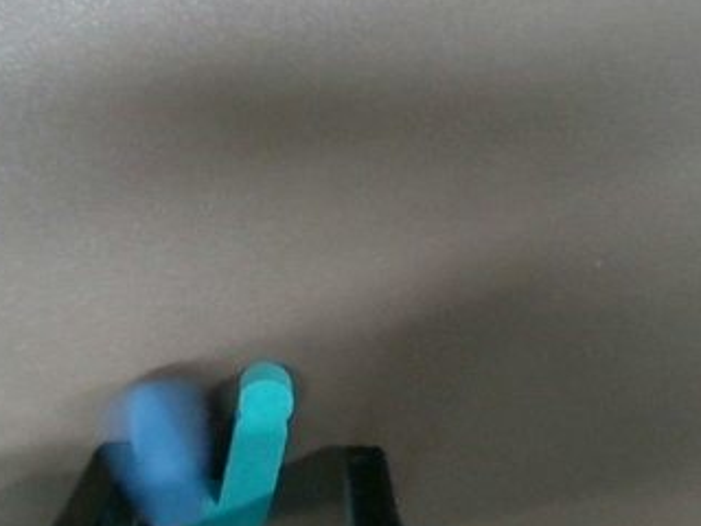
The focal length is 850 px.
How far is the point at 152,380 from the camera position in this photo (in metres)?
0.153

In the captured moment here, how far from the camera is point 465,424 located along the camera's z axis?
16.3 cm

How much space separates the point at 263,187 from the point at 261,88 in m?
0.017

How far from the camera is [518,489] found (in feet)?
0.550

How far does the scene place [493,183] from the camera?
151 millimetres

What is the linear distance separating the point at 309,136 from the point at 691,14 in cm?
7.0

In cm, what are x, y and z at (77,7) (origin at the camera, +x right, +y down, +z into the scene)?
(-4.5, -4.2, 13.5)

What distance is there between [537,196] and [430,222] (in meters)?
0.020

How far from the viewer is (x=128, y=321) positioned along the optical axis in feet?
0.491

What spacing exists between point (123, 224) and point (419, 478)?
0.237 ft

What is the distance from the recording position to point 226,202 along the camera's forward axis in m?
0.147

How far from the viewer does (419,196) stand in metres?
0.150

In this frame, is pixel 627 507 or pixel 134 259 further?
pixel 627 507

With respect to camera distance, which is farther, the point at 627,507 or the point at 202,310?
the point at 627,507

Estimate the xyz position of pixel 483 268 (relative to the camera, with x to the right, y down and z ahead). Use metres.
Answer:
(0.024, 0.001, 0.155)

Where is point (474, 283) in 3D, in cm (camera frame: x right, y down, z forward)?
(2.2, 0.3, 15.6)

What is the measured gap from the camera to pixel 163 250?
0.147 meters

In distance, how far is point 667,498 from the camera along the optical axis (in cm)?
17.2

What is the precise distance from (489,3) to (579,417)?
0.078 meters

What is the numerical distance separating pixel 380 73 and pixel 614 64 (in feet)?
0.135

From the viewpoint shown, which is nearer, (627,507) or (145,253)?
(145,253)
